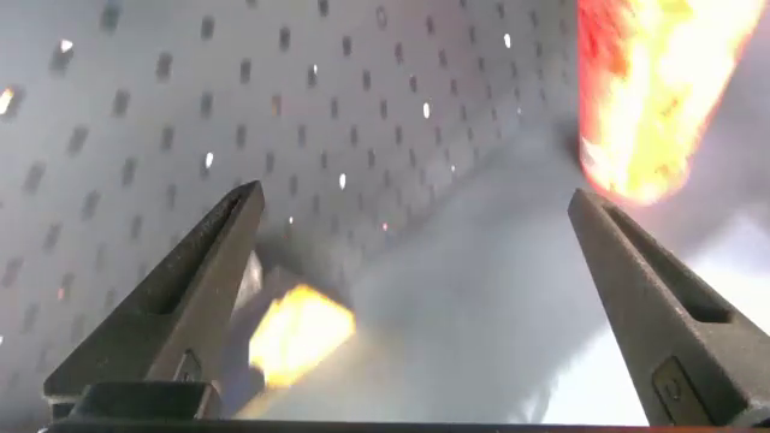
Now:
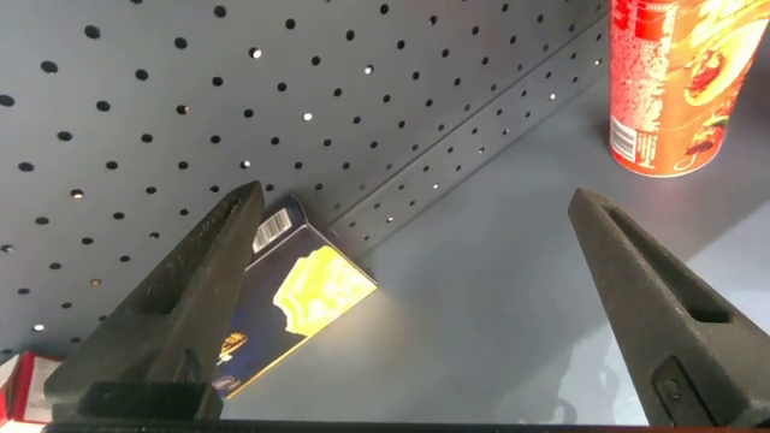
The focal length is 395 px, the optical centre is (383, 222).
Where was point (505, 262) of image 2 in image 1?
[484, 291]
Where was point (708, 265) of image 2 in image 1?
hidden
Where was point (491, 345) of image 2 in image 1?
[475, 380]
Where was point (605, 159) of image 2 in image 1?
[577, 179]
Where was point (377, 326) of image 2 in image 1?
[357, 363]
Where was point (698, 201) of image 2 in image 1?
[668, 223]
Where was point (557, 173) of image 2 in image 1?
[530, 195]
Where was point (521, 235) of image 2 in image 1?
[498, 261]
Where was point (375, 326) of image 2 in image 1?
[356, 363]
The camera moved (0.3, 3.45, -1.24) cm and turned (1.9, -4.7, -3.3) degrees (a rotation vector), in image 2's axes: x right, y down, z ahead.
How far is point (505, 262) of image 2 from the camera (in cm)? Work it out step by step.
Match in image 1: (484, 291)
Lens distortion: small
Corrected for the turn = (484, 291) rotated by (-1.9, 4.7, 3.3) degrees = (515, 313)
Parallax in y = 313 - 262 = 51 px
Pixels from centre = 313 - 222 = 91 px
Depth = (focal length * move down - pixels from centre * move ahead) / parallax = (395 * 3.45 - 91 * (-1.24)) / 51 = (1362.75 - (-112.84)) / 51 = 1475.59 / 51 = 28.9 cm
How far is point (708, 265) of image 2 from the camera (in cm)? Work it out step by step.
Match in image 1: hidden, so can't triangulate
Depth: about 23.6 cm
